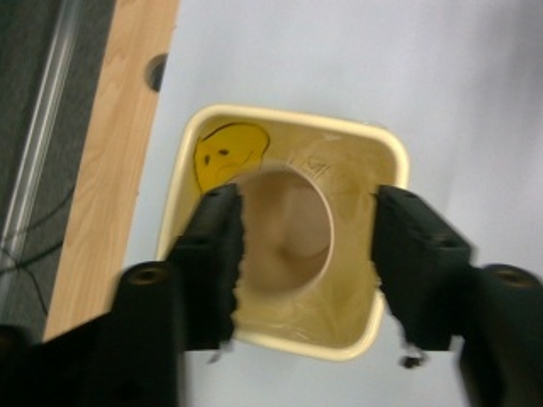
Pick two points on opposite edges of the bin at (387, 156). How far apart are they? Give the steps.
True span ≈ 15.6 cm
Opposite edges: (255, 343), (298, 114)
Apparent span = √((298 - 255)² + (343 - 114)²) = 233 px
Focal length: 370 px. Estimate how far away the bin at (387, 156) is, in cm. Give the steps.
Depth = focal length × true span / apparent span = 370 × 15.6 / 233 = 24.8 cm
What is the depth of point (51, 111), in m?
1.228
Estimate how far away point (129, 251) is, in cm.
43.0
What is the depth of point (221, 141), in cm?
28.5
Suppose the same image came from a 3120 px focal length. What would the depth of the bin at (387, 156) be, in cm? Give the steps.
Depth = focal length × true span / apparent span = 3120 × 15.6 / 233 = 208.9 cm
